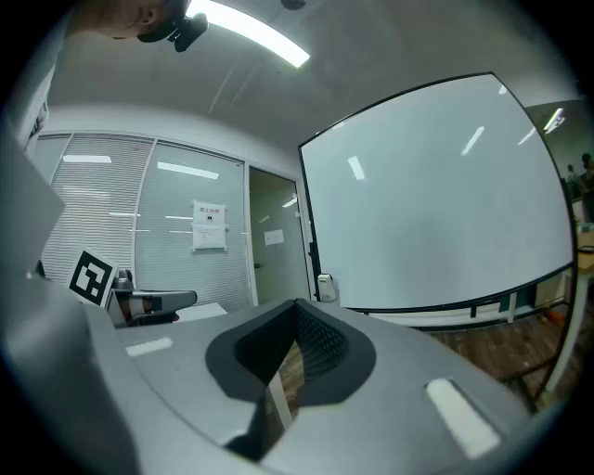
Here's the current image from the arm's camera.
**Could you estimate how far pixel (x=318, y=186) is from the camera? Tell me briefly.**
Approximately 65.9 cm.

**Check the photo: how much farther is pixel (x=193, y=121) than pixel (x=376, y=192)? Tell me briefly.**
The gap is 70.4 cm.

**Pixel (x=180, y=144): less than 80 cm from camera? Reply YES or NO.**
NO

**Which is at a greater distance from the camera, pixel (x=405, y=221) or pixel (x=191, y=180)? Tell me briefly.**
pixel (x=191, y=180)

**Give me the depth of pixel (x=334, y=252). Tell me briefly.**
60.1 cm, roughly.

